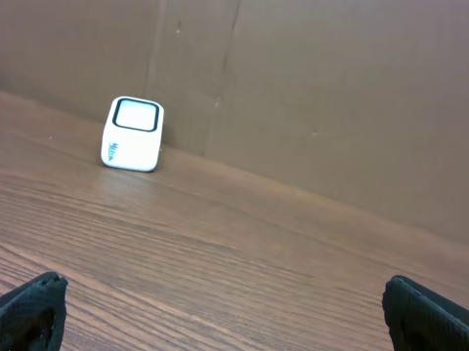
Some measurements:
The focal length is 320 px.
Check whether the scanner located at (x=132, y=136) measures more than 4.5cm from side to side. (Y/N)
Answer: Y
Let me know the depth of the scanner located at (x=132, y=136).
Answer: 50.5cm
